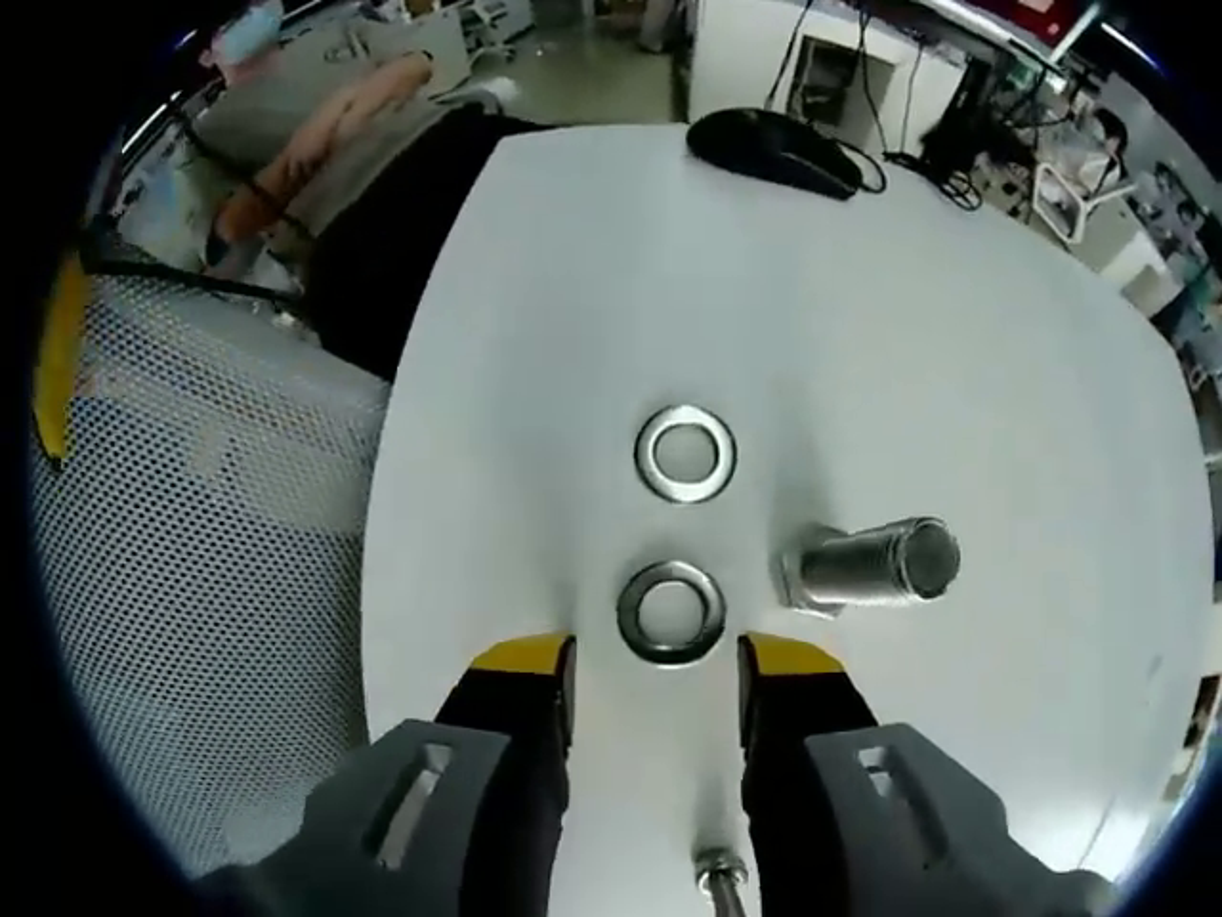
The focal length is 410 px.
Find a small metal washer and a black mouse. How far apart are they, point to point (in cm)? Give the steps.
Small metal washer: pixel (680, 415), depth ≈ 14.7 cm
Black mouse: pixel (749, 142), depth ≈ 17.5 cm
Offset across the image ≈ 17.6 cm
Depth offset = 17.5 - 14.7 = 2.8 cm
Straight-line distance = √(offset across the image² + depth offset²) = √(17.6² + 2.8²) = 17.8 cm
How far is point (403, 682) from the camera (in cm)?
11.9
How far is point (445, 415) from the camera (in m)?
0.151
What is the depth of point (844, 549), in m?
0.094
